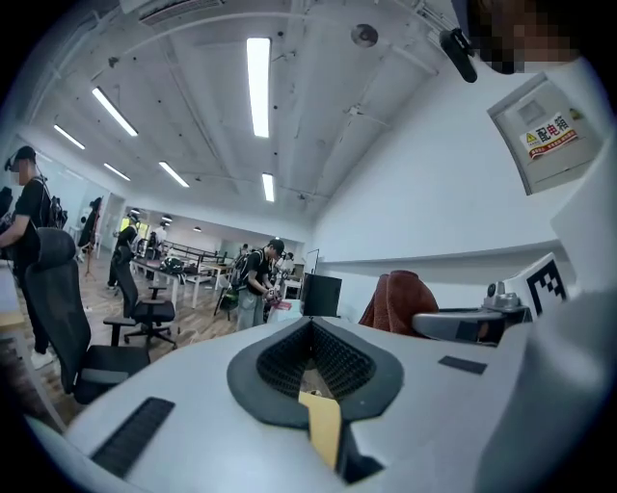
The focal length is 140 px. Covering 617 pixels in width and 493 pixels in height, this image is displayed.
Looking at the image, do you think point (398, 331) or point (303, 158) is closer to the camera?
point (398, 331)

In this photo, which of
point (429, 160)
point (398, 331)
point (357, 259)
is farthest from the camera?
point (357, 259)

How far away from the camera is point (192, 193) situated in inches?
159.64

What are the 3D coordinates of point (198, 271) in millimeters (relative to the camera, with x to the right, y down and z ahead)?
(-2134, 504, 2399)

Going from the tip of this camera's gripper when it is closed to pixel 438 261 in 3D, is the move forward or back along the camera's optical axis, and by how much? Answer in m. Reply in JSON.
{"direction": "forward", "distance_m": 0.709}

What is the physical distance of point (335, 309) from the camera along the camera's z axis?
5.102 feet

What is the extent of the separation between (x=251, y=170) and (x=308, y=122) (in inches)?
81.72

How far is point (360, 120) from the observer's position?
1492mm

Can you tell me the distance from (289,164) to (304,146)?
1.999ft

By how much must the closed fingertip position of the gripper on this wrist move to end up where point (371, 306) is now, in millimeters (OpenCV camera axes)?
(82, 35, 81)

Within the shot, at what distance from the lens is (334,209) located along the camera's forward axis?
122.10 inches

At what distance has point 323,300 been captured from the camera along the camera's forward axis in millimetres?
1548

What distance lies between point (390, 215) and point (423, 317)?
4.335 ft

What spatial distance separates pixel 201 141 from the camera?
2.394 metres

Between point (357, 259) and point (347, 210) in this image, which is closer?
point (357, 259)

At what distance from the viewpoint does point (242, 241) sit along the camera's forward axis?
15.818 feet

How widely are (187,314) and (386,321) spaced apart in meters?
3.184

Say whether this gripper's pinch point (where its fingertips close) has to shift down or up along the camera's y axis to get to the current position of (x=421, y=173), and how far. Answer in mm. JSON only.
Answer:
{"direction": "up", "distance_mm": 614}

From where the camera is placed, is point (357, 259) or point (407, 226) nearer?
point (407, 226)

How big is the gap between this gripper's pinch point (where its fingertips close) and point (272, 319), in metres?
1.781

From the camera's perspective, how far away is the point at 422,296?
0.511 feet

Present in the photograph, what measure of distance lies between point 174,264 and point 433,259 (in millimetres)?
3226

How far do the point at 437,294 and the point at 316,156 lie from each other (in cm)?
276.7

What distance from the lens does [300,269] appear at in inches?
221.67

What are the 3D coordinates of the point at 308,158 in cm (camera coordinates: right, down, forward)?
(-1.7, -169.8, 260.5)

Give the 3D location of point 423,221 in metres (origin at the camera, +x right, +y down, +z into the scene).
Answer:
(0.806, -0.163, 0.865)

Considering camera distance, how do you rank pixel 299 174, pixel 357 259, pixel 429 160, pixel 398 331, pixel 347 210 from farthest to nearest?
pixel 299 174
pixel 347 210
pixel 357 259
pixel 429 160
pixel 398 331
